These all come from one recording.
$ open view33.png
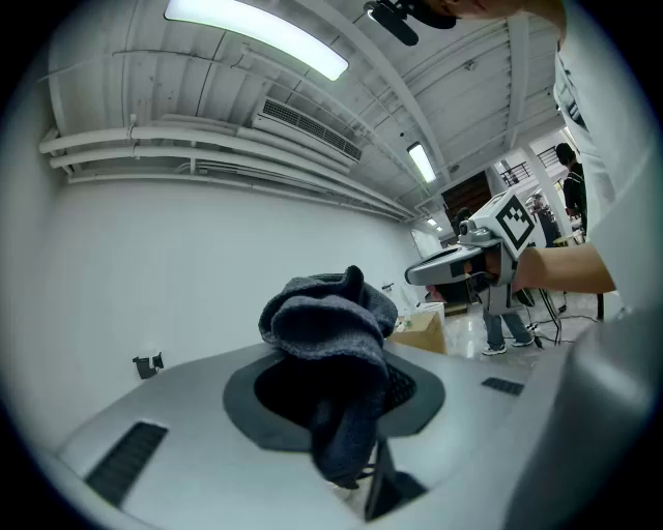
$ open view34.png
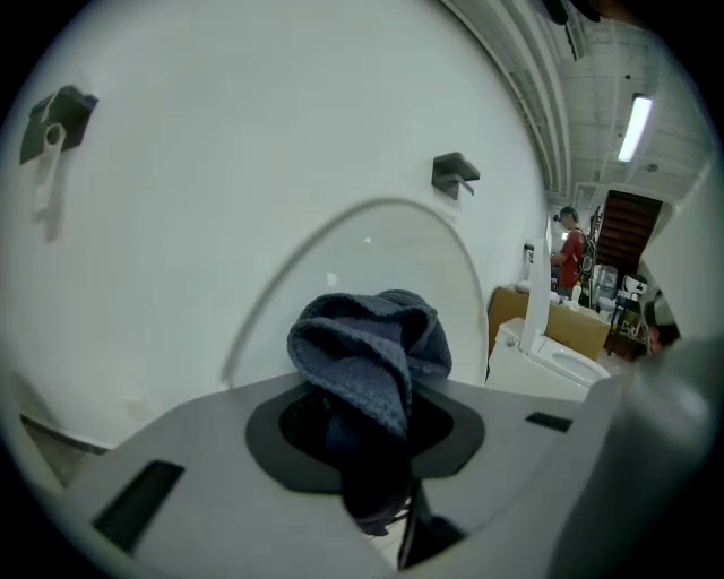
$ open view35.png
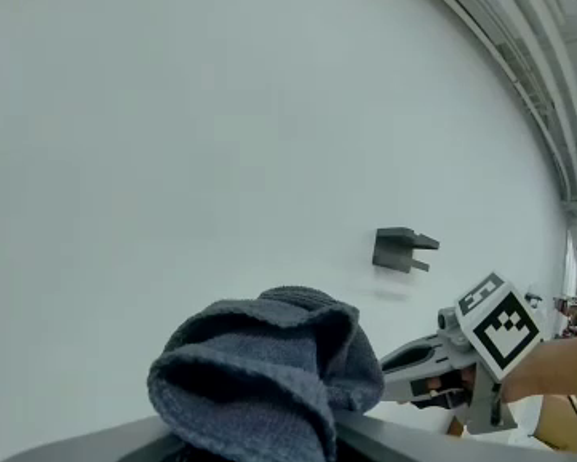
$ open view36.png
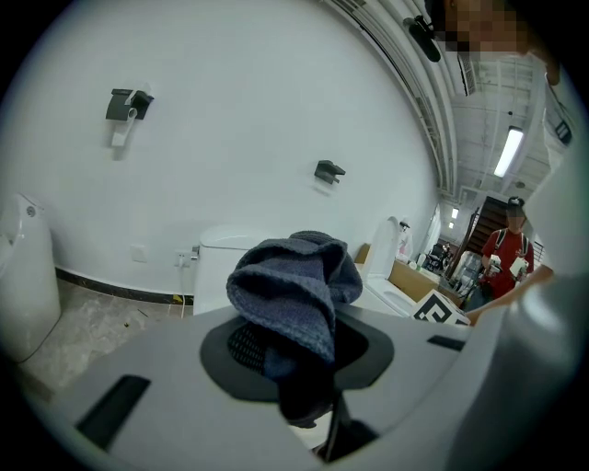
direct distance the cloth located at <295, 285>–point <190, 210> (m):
0.72
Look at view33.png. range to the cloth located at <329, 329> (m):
0.08
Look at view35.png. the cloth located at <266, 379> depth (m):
0.06
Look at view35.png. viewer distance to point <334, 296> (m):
0.57
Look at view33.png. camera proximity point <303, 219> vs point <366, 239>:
point <303, 219>
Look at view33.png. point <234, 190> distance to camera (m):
1.33
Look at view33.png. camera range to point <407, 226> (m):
4.81
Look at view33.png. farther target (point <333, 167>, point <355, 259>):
point <355, 259>
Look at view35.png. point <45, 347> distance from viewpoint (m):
0.28
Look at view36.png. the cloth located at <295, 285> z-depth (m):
0.07
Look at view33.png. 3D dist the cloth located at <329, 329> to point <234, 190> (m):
1.75
